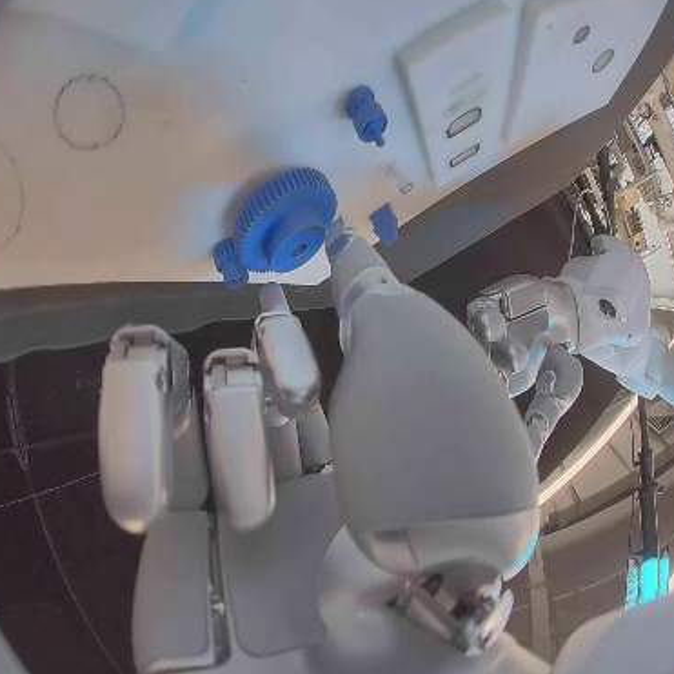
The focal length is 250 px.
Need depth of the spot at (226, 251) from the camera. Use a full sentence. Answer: The camera depth at the spot at (226, 251) is 0.131 meters.
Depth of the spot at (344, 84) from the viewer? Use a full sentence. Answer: From the lens, the spot at (344, 84) is about 0.076 meters away.
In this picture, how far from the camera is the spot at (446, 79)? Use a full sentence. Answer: The range from the camera to the spot at (446, 79) is 0.078 meters.
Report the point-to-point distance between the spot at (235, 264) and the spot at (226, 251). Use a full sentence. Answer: The 3D distance between the spot at (235, 264) and the spot at (226, 251) comes to 0.008 meters.
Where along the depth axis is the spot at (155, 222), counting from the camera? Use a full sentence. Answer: Along the camera's viewing axis, the spot at (155, 222) is 0.091 meters out.
